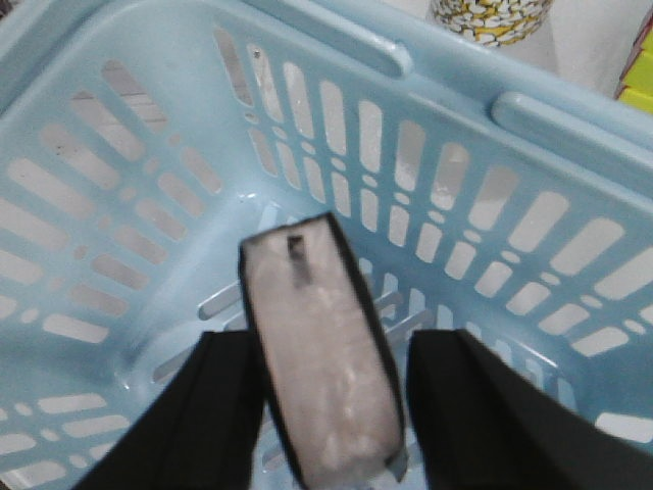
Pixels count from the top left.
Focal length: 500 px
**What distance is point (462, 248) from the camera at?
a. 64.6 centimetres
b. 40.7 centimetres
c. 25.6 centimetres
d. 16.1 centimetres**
c

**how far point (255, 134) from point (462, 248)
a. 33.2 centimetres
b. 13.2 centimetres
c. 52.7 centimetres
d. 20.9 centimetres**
b

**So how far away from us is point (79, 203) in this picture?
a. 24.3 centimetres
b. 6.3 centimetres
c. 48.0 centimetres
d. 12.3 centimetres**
a

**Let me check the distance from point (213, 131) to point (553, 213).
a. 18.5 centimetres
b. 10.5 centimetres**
a

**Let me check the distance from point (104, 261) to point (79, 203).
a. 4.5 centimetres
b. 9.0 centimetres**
a

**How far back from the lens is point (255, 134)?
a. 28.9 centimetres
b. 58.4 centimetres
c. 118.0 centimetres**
a

